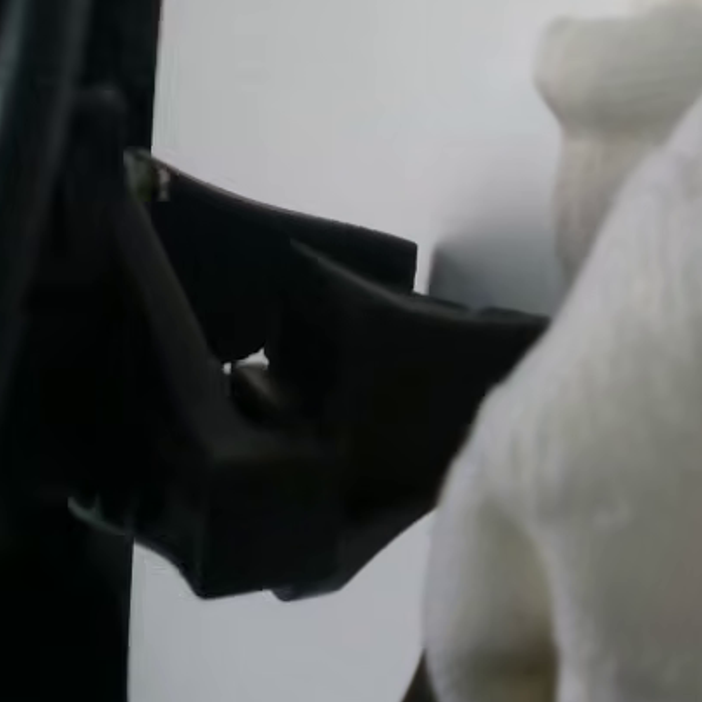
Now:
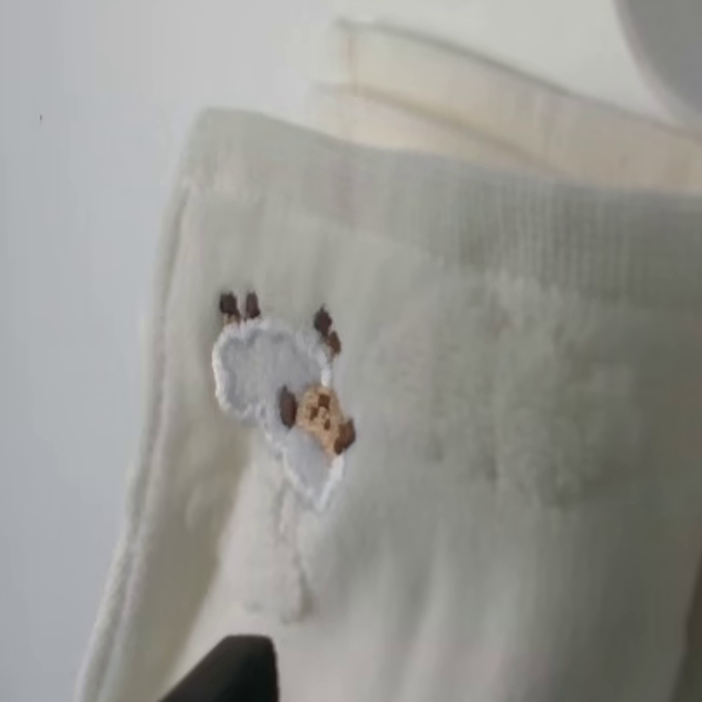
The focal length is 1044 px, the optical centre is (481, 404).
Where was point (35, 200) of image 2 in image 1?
[236, 160]
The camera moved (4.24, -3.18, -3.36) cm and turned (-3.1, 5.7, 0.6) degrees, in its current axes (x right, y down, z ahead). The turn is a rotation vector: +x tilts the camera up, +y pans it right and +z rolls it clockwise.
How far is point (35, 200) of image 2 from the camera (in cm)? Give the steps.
Same point in image 1: (236, 160)
Lens distortion: small
With the camera's turn undone = (236, 160) rotated by (3.1, -5.7, -0.6) degrees = (116, 95)
Shift in y = 95 - 200 = -105 px
Pixels from centre = 95 - 404 = -309 px
Depth = (focal length * move down - pixels from centre * move ahead) / shift = (1044 * (-3.18) - (-309) * (-3.36)) / (-105) = (-3319.92 - 1038.24) / (-105) = -4358.16 / (-105) = 41.5 cm
